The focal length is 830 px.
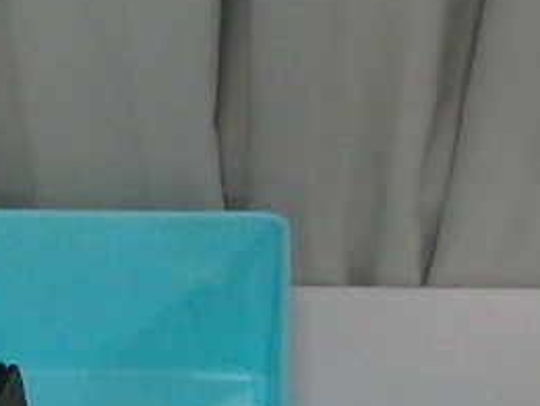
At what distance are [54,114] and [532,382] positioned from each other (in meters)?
0.304

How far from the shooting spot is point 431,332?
49.8 centimetres

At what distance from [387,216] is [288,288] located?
0.505 feet

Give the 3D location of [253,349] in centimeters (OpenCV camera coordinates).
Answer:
(-0.9, 8.0, 45.5)

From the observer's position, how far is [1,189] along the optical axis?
19.84 inches

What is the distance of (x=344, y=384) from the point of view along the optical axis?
1.502 feet

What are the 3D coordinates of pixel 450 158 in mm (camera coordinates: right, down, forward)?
(105, -26, 480)

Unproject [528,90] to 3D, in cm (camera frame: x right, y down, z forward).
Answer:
(13.8, -6.0, 43.9)

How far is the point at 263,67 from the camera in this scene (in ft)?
1.435

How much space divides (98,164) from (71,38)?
0.079m

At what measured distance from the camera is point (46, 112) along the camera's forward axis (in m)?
0.452

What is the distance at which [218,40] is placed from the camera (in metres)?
0.428

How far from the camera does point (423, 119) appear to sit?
0.460 metres

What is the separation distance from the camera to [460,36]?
17.28 inches

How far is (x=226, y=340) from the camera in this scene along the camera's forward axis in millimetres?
452
